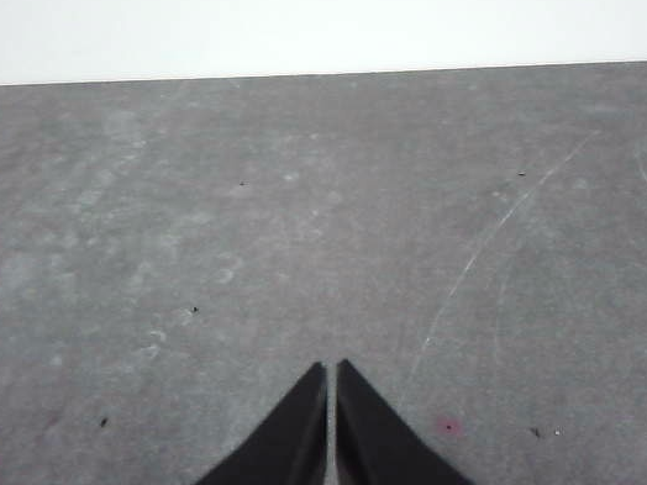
What's the distance from my viewpoint to the surface at (153, 342)? A rough figure will do. Reply in plain English.
It's 305 mm away.
Distance of the surface at (635, 107) from the lens? A rough figure will do. Reply in plain English.
It's roughly 555 mm from the lens.
Looking at this photo, what's the depth of the surface at (490, 449)? A rough figure will do. Reply in plain English.
240 mm or so.
Estimate the distance between the camera and the surface at (32, 89). A rough figure will do. Reply in plain English.
The depth is 685 mm.
Checking: how far is the surface at (494, 193) from my camera right now? A rough figure will do. Reply in plain English.
426 mm, roughly.
dist the surface at (32, 89) to the surface at (490, 449)? A rough figure will do. Reply in plain English.
That's roughly 675 mm.
